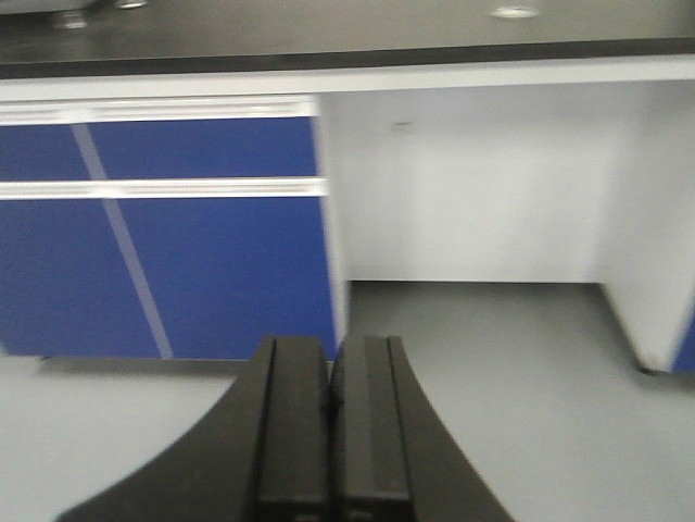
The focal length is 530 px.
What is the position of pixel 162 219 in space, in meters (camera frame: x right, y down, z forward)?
(-0.307, -0.032, 0.957)

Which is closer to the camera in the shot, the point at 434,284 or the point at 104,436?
the point at 104,436

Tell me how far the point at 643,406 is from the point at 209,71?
1096 mm

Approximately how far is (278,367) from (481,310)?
1.375 metres

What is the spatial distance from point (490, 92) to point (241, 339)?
0.723m

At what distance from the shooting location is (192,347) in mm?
1139

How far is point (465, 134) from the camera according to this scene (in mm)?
1164

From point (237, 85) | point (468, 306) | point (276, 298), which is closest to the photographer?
point (237, 85)

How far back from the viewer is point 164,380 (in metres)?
1.271

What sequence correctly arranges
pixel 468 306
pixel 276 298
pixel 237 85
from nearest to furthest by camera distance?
pixel 237 85 < pixel 276 298 < pixel 468 306

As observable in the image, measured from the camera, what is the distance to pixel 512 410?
117.3cm

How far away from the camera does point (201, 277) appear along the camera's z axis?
102.7 centimetres

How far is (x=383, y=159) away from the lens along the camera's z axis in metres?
1.226

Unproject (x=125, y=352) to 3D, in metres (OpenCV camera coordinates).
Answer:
(-0.461, 0.255, 1.186)

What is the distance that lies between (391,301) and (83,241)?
0.792 metres

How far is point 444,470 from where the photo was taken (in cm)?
7.6

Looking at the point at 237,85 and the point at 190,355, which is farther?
the point at 190,355

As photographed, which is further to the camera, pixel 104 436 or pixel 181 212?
pixel 104 436

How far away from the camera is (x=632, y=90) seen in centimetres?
106.2

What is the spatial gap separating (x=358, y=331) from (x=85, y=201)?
2.389ft

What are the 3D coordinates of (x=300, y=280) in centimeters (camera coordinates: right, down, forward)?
(-6.6, 8.2, 102.3)

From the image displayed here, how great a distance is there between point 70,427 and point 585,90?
52.05 inches

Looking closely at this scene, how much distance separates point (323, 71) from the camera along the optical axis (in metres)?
0.792
